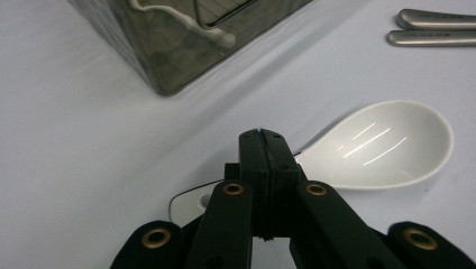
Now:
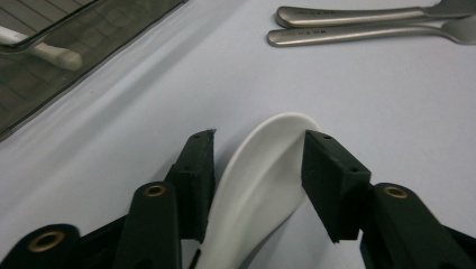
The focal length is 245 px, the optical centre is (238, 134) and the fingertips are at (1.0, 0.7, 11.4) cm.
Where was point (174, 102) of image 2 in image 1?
[302, 81]
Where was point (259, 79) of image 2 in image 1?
[378, 72]
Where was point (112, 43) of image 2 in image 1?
[254, 30]
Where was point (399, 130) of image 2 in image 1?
out of view
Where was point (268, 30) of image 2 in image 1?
[389, 30]
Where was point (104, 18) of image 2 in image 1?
[256, 9]
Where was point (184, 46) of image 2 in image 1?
[311, 38]
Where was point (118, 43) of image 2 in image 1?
[257, 30]
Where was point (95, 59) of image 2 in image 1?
[242, 41]
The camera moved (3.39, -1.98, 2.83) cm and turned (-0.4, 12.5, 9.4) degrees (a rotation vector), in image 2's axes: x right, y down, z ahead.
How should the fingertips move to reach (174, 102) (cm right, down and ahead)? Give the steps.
In image 1: (302, 81)
Lens distortion: small
Without the rotation = (302, 81) rotated by (0.4, -12.5, -9.4) degrees = (238, 76)
Shift in x = 238 - 174 = 64 px
Pixels from centre = 238 - 238 = 0 px
Depth = (focal length * move right - pixels from centre * move ahead) / shift = (245 * 3.39 - 0 * 2.83) / 64 = (830.55 - 0) / 64 = 830.55 / 64 = 13.0 cm
Right of the camera = (x - centre x) * depth / focal length = (174 - 238) * 13.0 / 245 = -3.4 cm
Down from the camera = (y - centre y) * depth / focal length = (102 - 134) * 13.0 / 245 = -1.7 cm
Offset = (right, down, depth) - fingertips = (-3.4, -1.7, 13.0) - (1.0, 0.7, 11.4) = (-4.4, -2.4, 1.6) cm
Between the fingers? no
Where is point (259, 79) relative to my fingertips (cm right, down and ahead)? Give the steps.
In image 1: (378, 72)
Lens distortion: small
Without the rotation = (378, 72) rotated by (0.4, -12.5, -9.4) degrees = (304, 60)
Shift in x = 304 - 259 = 45 px
Pixels from centre = 304 - 238 = 66 px
Depth = (focal length * move right - pixels from centre * move ahead) / shift = (245 * 3.39 - 66 * 2.83) / 45 = (830.55 - 186.78) / 45 = 643.77 / 45 = 14.3 cm
Right of the camera = (x - centre x) * depth / focal length = (259 - 238) * 14.3 / 245 = 1.2 cm
Down from the camera = (y - centre y) * depth / focal length = (79 - 134) * 14.3 / 245 = -3.2 cm
Offset = (right, down, depth) - fingertips = (1.2, -3.2, 14.3) - (1.0, 0.7, 11.4) = (0.2, -3.9, 2.9) cm
Between the fingers? no
